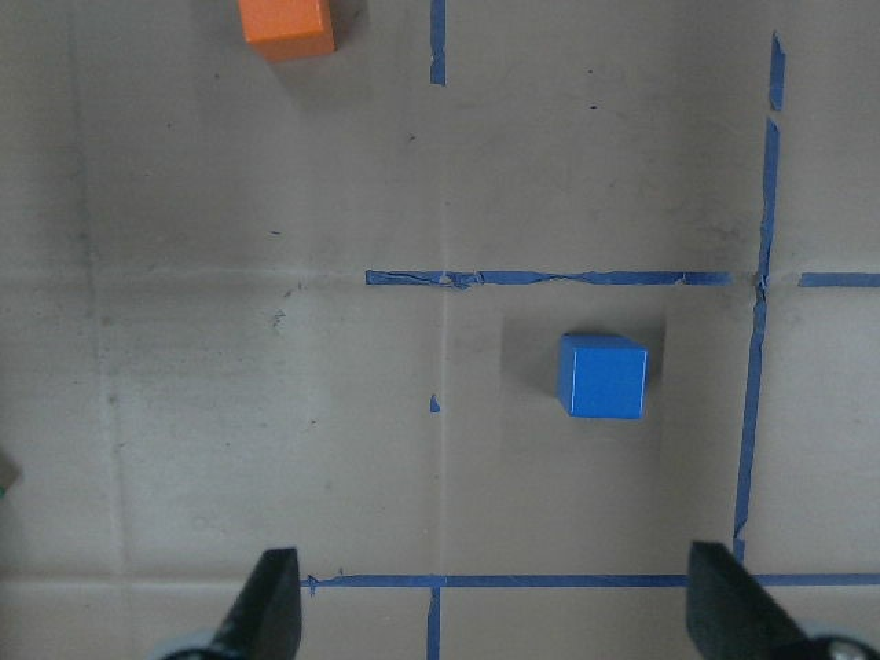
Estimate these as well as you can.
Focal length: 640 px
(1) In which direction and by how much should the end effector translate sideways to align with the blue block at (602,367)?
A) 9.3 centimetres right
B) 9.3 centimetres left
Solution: A
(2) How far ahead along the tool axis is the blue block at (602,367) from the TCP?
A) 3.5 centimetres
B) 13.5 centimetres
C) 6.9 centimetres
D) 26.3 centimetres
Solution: D
